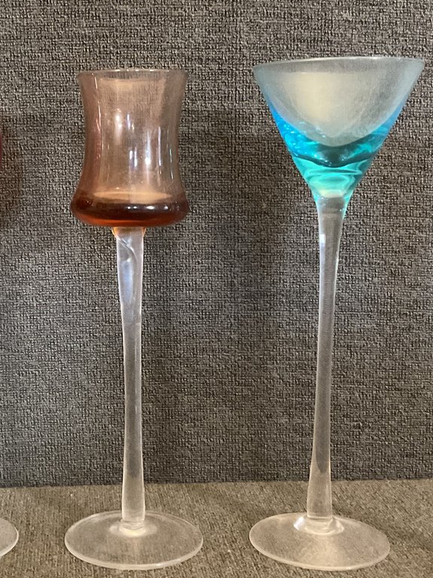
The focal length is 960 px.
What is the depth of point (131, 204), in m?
0.39
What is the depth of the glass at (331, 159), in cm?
41.8
